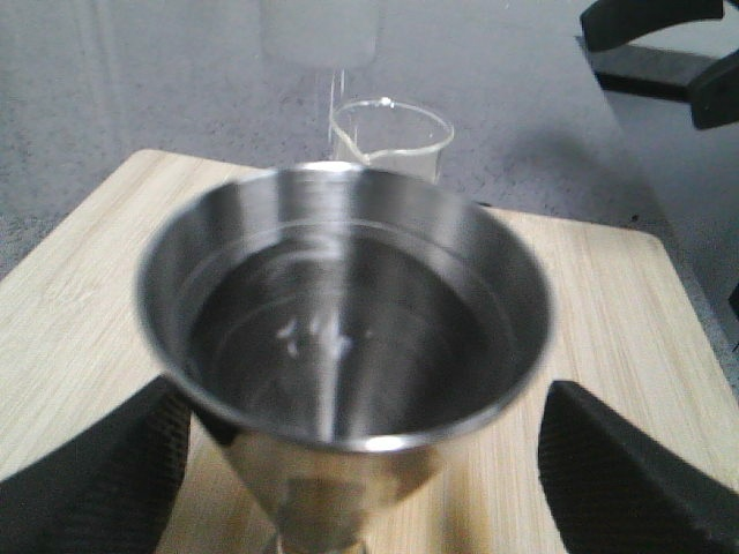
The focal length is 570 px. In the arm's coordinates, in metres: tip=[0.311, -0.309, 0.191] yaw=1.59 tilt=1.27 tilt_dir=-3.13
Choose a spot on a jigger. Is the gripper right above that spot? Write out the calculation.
Jigger: at (342, 314)
Going straight down, the gripper lands: below the picture
Offset right in the picture: about -0.007 m
Offset up in the picture: about 0.022 m
Picture right, in the arm's axes = (cos(yaw), sin(yaw)) = (cos(1.59), sin(1.59)) = (-0.019, 1.000)
Picture up, in the arm's axes = (-sin(yaw), cos(yaw)) = (-1.000, -0.019)
Move = offset right * picture right + offset up * picture up = -0.007 * (-0.019, 1.000) + 0.022 * (-1.000, -0.019) = (-0.022, -0.007) m
New position = tip + move = (0.311, -0.309) + (-0.022, -0.007) = (0.289, -0.316) m
Distance to move = sqrt((-0.022)^2 + (-0.007)^2) = 0.023 m
Lined up (within 0.02 m)? 0.023 >= 0.02, so no
